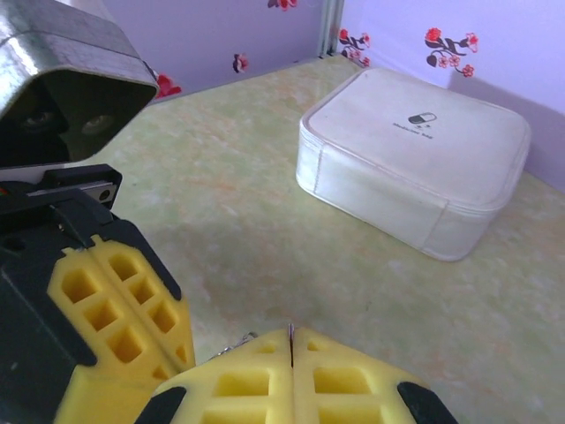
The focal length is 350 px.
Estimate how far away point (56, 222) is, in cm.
12.0
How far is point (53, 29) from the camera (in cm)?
8.0
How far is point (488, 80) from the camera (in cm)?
55.9
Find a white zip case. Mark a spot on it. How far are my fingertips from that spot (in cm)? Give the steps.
Where the fingertips would meet: pixel (291, 347), depth ~ 9.3 cm
White zip case: pixel (420, 159), depth ~ 39.6 cm
Forward = object depth - fingertip depth = 39.6 - 9.3 = 30.3 cm
Right of the fingertips ~ 15.5 cm
Down from the fingertips ~ -9.8 cm
Distance = sqrt(forward**2 + right**2 + down**2) = sqrt(30.3**2 + 15.5**2 + (-9.8)**2) = 35.4 cm
